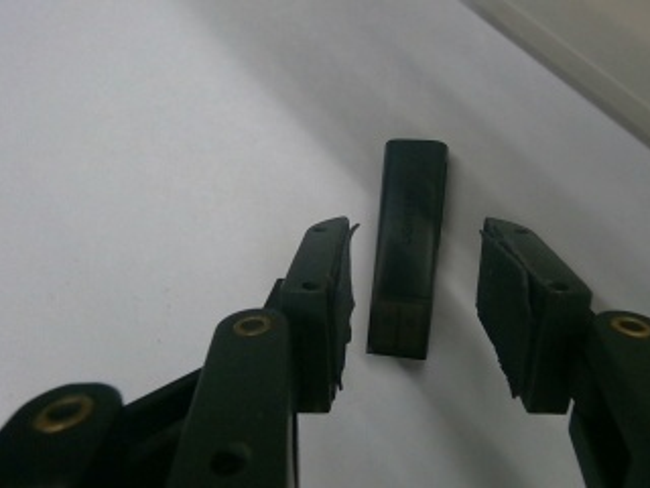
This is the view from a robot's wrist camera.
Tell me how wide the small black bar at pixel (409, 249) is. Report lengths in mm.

Roughly 16 mm.

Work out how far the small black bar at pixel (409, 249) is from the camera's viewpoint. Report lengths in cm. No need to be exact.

12 cm.

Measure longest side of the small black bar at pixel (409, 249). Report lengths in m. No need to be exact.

I'd put the small black bar at pixel (409, 249) at 0.06 m.

